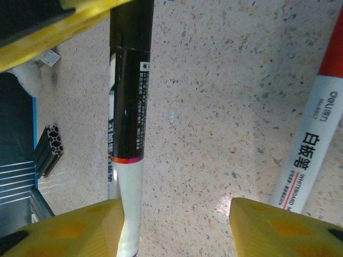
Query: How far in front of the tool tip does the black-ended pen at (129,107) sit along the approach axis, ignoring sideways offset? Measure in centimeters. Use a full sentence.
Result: For the fingertips to be even with the black-ended pen at (129,107), the arm must advance 0.6 cm.
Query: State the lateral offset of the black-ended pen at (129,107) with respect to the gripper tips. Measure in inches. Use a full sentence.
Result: The lateral shift required before the jaws line up with the black-ended pen at (129,107) is 0.7 in to the left.
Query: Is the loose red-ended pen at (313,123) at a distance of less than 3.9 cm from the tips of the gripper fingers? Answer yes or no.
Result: No
